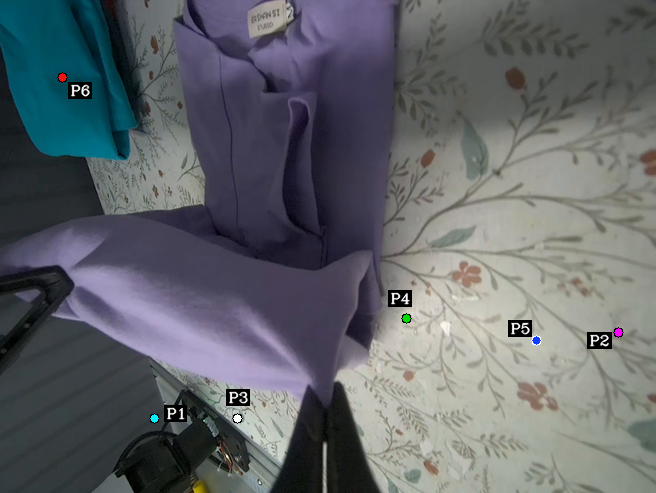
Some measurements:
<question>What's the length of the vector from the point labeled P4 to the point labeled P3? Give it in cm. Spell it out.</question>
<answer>Thirty-nine centimetres.</answer>
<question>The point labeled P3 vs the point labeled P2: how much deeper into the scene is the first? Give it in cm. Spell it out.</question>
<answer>Thirty-three centimetres.</answer>
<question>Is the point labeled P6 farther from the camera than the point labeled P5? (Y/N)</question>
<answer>Y.</answer>
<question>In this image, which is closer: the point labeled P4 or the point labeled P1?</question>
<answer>The point labeled P4.</answer>
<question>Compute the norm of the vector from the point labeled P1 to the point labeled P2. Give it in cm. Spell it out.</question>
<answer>Ninety-four centimetres.</answer>
